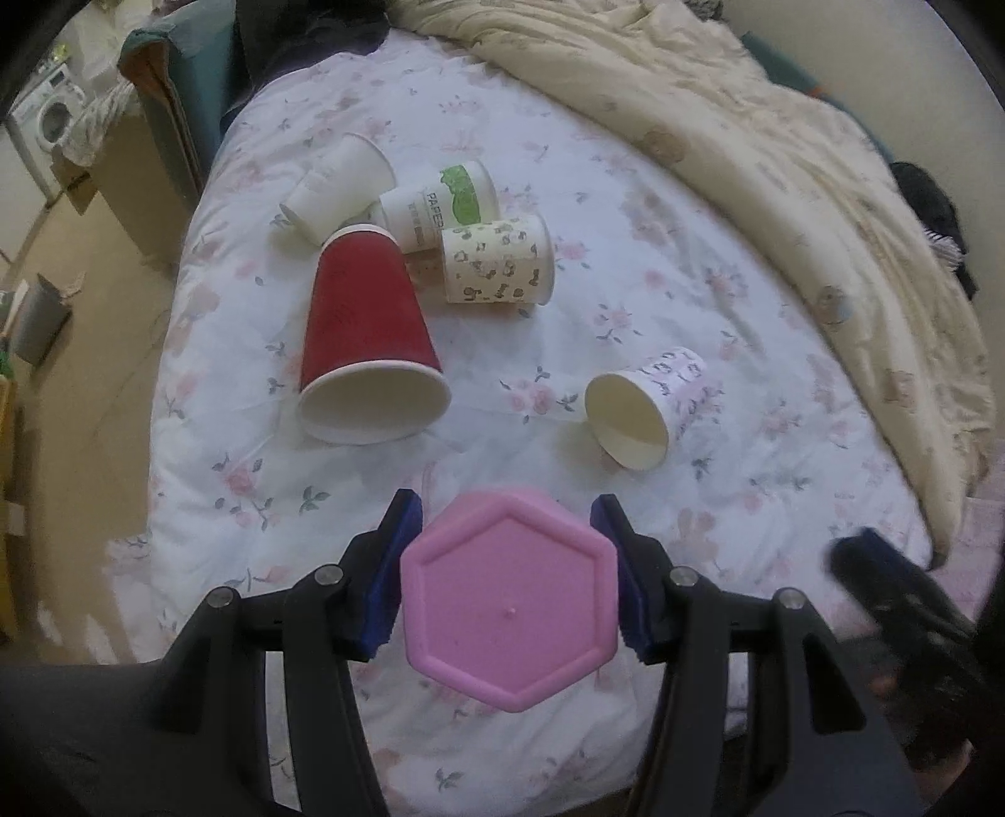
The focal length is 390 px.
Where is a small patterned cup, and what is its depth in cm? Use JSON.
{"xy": [647, 409], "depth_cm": 21.7}
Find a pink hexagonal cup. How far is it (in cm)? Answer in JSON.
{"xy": [510, 601], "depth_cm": 7.5}
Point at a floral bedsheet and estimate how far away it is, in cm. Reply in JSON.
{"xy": [629, 283], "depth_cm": 33.2}
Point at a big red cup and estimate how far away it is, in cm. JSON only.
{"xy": [365, 352], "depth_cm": 17.0}
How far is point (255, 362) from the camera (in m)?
0.231
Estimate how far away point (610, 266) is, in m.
0.335
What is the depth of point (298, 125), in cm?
31.2
